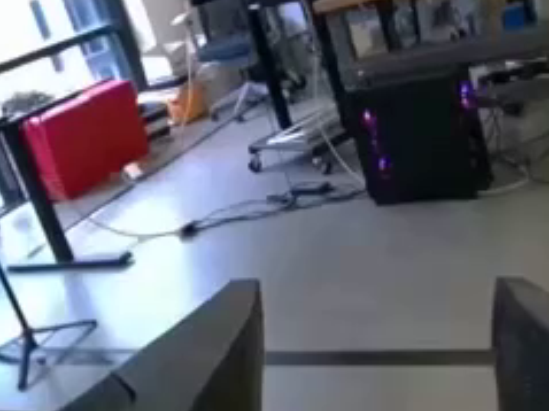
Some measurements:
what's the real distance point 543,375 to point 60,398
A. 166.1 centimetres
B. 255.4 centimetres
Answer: B
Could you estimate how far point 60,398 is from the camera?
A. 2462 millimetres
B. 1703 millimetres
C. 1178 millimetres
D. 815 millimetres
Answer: A
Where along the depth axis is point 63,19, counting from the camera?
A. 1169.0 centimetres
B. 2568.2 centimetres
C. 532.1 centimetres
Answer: C
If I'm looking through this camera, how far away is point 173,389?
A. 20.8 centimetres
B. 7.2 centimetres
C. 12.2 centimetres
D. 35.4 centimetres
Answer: B
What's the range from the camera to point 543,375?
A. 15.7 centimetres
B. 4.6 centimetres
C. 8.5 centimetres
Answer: C
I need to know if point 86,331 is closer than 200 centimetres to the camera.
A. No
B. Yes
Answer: A
